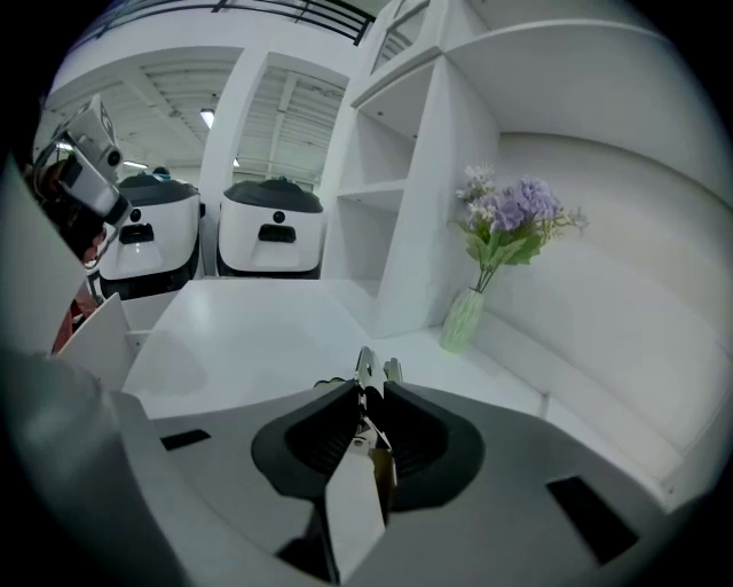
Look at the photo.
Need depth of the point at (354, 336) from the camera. Approximately 30.6 cm.
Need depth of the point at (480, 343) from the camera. Approximately 34.8 cm.
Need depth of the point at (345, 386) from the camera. Approximately 9.6 cm.
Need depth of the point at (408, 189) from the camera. Approximately 21.6 cm.
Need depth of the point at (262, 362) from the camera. Approximately 20.4 cm.
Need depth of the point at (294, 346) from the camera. Approximately 24.7 cm.
